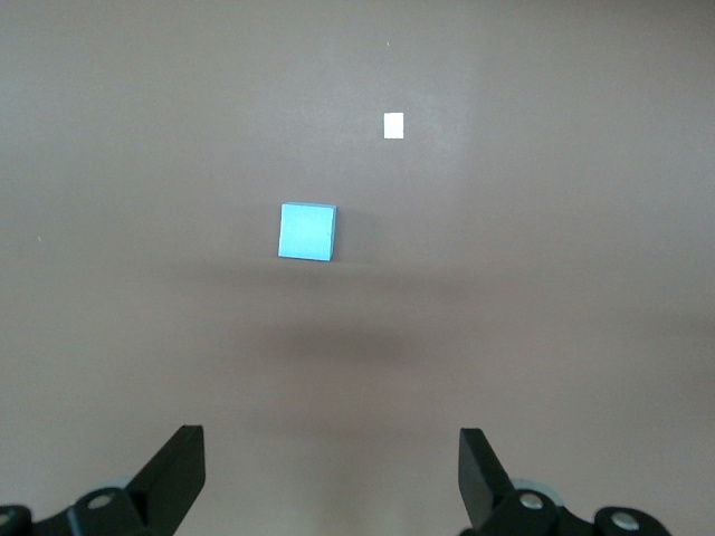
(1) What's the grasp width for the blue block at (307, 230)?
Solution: 6.5 cm
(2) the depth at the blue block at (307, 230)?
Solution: 50.5 cm
